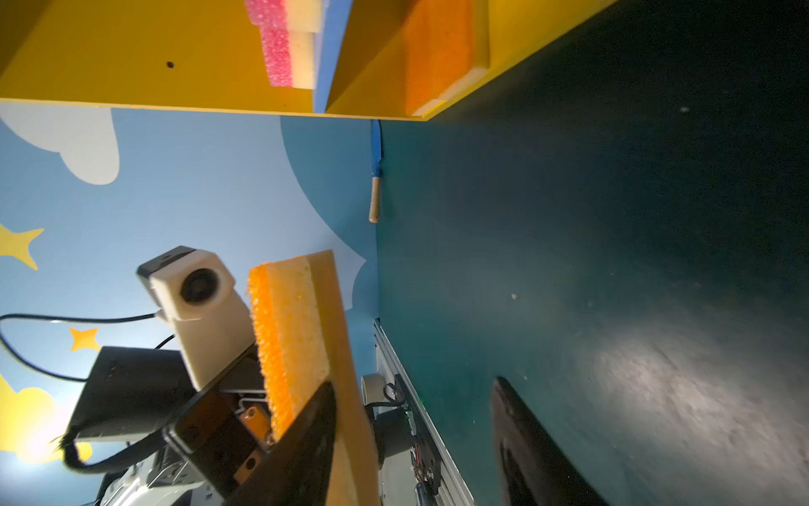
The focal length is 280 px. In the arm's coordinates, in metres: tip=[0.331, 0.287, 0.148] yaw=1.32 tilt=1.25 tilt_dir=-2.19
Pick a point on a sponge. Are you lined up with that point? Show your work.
Sponge: at (304, 353)
Spot straight below the gripper: (665, 327)
Gap right in the picture ~ -0.011 m
Gap up in the picture ~ 0.013 m (measured in the arm's xy plane; from this camera angle, the point appears below the landing spot)
Picture right, in the arm's axes = (cos(yaw), sin(yaw)) = (cos(1.32), sin(1.32)) = (0.248, 0.969)
Picture up, in the arm's axes = (-sin(yaw), cos(yaw)) = (-0.969, 0.248)
Move = gap right * picture right + gap up * picture up = -0.011 * (0.248, 0.969) + 0.013 * (-0.969, 0.248) = (-0.015, -0.007) m
Goal = tip + move = (0.331, 0.287) + (-0.015, -0.007) = (0.316, 0.280) m
Length of the move = sqrt((-0.015)**2 + (-0.007)**2) = 0.017 m
Lined up (within 0.02 m)? 0.017 < 0.02, so yes
